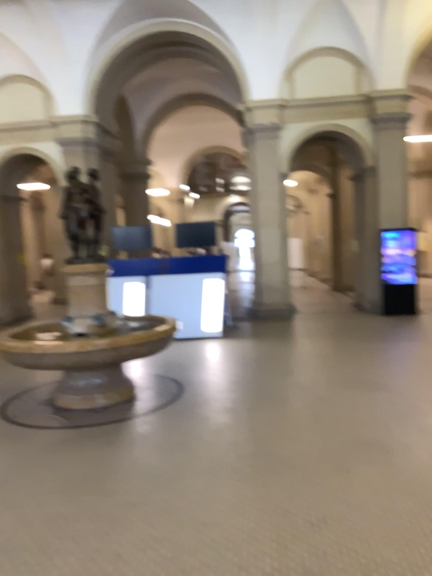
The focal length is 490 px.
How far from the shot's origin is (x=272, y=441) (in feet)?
13.0

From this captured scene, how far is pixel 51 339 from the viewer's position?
4539 millimetres

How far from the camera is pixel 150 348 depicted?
4855 millimetres

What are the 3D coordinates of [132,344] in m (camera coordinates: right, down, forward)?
(-0.80, 0.61, 4.72)

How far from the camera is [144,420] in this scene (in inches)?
177

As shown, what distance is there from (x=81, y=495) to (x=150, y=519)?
60cm

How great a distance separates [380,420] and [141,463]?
2118 mm

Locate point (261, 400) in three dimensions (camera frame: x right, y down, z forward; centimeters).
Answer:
(47, 122, 497)

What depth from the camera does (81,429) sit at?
4.38 m

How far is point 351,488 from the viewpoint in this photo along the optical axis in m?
3.13

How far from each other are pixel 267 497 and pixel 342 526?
51cm

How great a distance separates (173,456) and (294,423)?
1203mm

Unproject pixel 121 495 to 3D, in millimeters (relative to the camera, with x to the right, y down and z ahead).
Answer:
(-612, 1395, 3174)

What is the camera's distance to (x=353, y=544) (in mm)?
2541

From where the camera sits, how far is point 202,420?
4.47 meters

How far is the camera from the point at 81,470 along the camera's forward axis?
11.7 ft
